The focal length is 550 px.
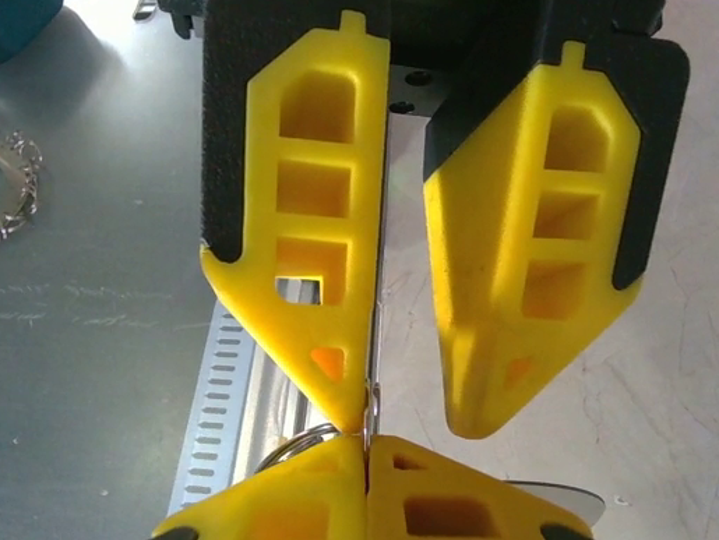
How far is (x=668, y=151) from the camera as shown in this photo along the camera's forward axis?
3.54 inches

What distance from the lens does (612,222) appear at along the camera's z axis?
0.090 m

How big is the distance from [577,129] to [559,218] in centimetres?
1.5

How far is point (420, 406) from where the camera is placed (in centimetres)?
39.6

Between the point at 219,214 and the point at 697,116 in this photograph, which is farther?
the point at 697,116

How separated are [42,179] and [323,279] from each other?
1.785 feet

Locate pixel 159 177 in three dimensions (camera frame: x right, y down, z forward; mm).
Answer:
(-191, -88, 521)

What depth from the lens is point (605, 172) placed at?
89 millimetres

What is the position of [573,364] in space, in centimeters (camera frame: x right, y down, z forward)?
(15.6, 6.9, 40.2)

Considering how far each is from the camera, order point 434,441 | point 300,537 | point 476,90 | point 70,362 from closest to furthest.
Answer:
point 300,537, point 476,90, point 434,441, point 70,362

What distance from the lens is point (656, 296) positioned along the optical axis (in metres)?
0.421

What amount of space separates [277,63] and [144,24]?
26.08 inches

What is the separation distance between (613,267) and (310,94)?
57 mm

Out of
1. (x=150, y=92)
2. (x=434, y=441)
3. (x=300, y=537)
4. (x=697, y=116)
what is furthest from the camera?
(x=150, y=92)

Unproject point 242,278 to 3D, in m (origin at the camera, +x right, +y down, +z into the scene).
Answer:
(-0.017, 0.001, 0.081)

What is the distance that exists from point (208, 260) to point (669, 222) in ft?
1.524

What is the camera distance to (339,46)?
7.8 cm

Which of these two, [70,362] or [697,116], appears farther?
[697,116]

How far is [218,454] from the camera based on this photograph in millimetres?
392

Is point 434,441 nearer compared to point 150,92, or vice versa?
point 434,441

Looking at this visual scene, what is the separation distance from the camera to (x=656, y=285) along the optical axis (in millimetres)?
426

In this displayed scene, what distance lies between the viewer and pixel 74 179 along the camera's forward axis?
528mm

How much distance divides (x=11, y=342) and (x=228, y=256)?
18.09 inches
